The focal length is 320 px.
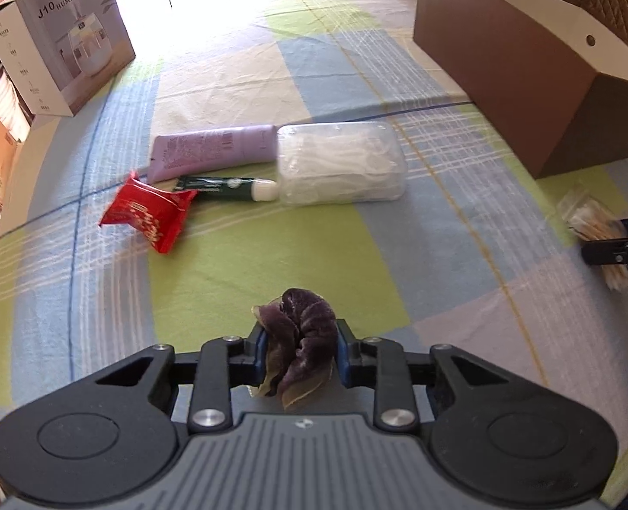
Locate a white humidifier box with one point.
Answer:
(59, 45)

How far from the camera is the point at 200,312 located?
0.606 ft

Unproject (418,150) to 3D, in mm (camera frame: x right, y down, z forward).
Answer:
(86, -85, 244)

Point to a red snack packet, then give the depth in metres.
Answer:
(148, 214), 0.192 metres

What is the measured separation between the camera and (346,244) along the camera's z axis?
20.4 centimetres

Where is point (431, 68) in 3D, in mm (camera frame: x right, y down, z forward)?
(134, -208, 303)

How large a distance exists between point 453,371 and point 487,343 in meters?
0.114

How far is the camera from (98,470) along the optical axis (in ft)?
0.125

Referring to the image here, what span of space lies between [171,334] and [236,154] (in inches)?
5.28

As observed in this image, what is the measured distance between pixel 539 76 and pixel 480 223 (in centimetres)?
13.3

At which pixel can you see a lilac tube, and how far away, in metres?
[210, 147], 0.225 metres

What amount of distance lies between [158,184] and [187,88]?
0.133 metres

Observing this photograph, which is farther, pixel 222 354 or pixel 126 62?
pixel 126 62

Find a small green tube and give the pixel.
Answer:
[223, 187]

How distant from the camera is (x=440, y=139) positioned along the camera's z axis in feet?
0.821

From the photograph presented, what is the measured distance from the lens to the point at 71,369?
0.163 metres

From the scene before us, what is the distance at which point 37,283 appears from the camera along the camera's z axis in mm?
193

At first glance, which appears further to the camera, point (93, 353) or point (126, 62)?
point (126, 62)

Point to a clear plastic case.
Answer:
(341, 161)

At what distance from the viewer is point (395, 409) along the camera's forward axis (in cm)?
6.5

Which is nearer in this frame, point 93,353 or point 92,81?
point 93,353

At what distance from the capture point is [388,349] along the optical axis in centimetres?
9.7

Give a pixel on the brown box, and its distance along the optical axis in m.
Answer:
[527, 80], 0.193 m
